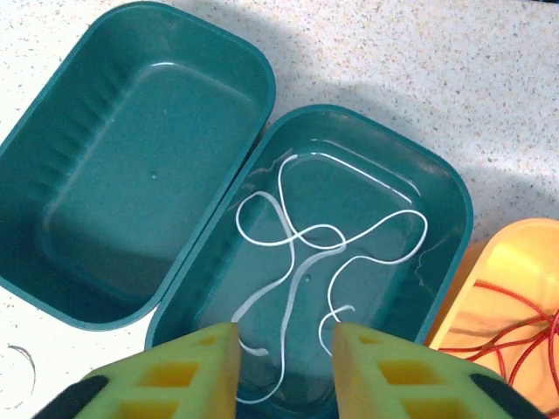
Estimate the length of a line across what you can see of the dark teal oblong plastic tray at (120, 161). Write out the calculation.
Real size ≈ 24.4 cm
Edges: (31, 302), (203, 22)
Size in pixels = √((203 - 31)² + (302 - 22)²) = 329 px
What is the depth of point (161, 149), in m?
0.317
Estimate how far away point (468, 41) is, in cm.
34.4
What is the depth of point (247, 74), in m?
0.294
